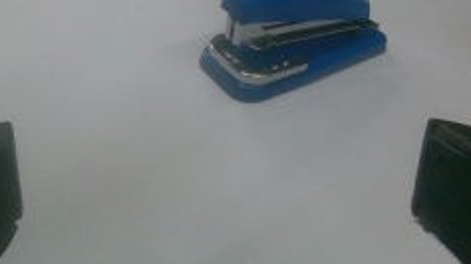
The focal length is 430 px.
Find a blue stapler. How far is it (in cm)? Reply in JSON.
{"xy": [303, 32], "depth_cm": 27.8}
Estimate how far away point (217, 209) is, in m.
0.203
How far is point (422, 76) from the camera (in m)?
0.291
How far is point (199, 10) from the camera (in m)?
0.348
